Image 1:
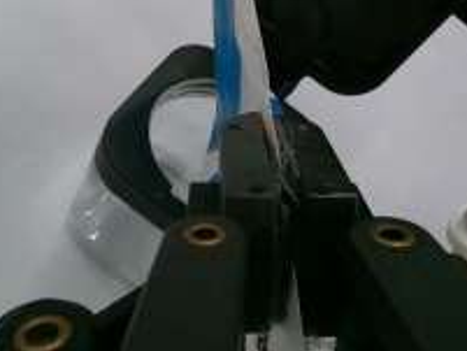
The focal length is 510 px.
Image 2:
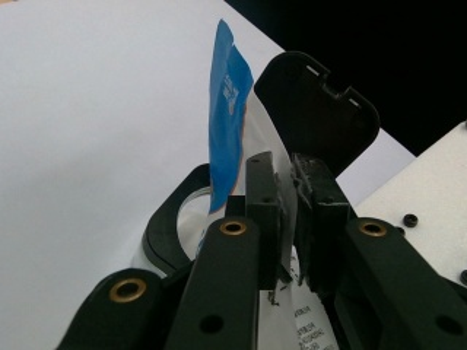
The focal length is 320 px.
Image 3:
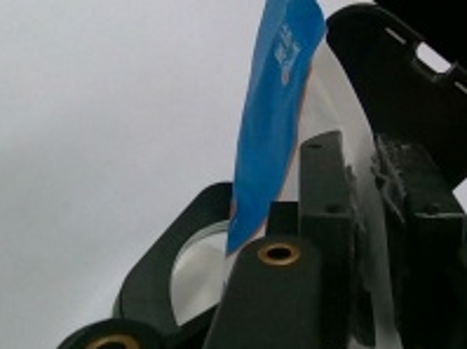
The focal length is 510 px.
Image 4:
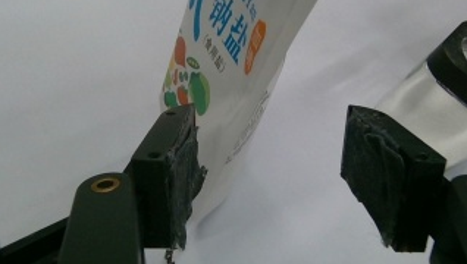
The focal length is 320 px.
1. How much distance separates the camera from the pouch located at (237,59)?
I'd estimate 12.5 cm.
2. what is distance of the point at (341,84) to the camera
Its depth is about 27.7 cm.
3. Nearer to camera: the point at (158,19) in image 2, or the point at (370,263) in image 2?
It's the point at (370,263) in image 2.
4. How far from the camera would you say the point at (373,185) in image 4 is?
Looks like 8.7 cm.
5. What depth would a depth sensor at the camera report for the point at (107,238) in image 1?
Estimated at 21.8 cm.
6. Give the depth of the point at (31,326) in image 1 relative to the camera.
Roughly 6.0 cm.
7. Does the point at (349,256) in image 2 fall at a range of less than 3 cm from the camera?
No.
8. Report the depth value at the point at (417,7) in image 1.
Around 17.8 cm.
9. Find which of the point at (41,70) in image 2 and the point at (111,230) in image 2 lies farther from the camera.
Probably the point at (41,70) in image 2.
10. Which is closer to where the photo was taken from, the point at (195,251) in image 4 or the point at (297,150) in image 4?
The point at (195,251) in image 4 is closer.
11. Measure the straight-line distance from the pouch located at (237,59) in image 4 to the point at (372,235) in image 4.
About 15.4 cm apart.
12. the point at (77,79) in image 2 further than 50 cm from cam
No.
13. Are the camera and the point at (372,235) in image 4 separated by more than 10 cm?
Yes.
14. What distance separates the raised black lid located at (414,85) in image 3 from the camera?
It's roughly 16.6 cm from the lens.
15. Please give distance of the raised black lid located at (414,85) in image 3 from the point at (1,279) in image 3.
My estimate is 19.3 cm.
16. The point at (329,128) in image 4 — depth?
Somewhere near 24.6 cm.
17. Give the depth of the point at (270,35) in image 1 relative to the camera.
I'd estimate 20.4 cm.
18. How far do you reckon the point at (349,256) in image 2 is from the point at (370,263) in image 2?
Roughly 0.9 cm.
